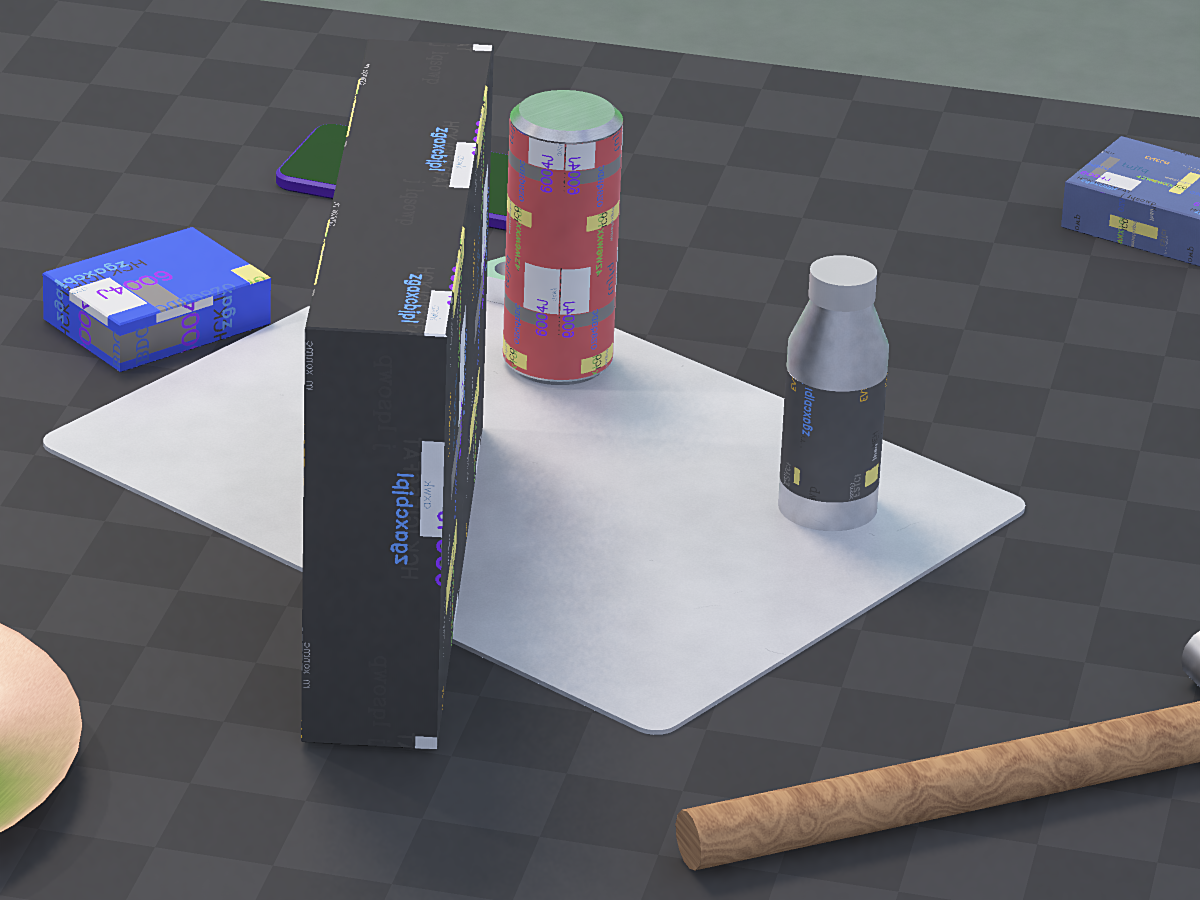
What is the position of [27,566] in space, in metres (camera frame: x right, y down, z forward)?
(-0.254, 0.052, 2.196)

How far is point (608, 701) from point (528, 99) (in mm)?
347

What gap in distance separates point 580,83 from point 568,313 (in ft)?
1.167

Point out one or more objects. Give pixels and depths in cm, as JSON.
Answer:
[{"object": "bottle", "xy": [834, 400], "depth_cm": 221.3}]

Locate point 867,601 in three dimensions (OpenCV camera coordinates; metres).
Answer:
(0.119, 0.067, 2.192)

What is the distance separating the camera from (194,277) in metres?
2.390

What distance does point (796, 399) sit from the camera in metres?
2.223

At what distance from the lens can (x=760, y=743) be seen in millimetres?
2090

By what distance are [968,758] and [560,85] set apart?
28.51 inches

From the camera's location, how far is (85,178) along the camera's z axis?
8.337ft

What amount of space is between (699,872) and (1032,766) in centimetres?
15.0

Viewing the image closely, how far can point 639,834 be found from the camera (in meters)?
2.025

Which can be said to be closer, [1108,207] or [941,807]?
[941,807]

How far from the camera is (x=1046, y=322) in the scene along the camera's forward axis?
243.9 centimetres

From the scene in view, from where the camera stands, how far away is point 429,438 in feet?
6.559

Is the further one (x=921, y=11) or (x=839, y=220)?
(x=921, y=11)

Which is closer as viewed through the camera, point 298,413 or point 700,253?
point 298,413

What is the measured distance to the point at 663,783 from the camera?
2060 millimetres
